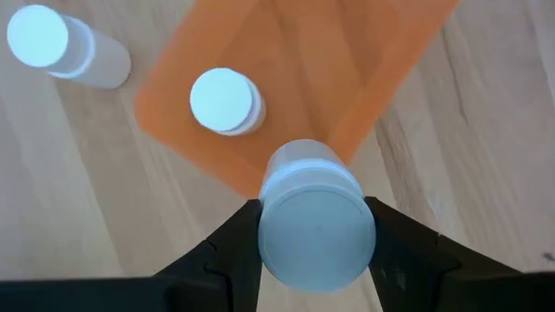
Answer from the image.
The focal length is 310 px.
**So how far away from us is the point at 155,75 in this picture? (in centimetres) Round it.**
23 centimetres

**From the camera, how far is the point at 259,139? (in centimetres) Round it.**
23 centimetres

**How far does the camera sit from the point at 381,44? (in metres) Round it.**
0.23 metres

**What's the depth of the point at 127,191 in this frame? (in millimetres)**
242 millimetres

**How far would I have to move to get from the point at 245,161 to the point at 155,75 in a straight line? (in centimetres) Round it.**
9 centimetres

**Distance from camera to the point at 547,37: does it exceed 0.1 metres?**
yes

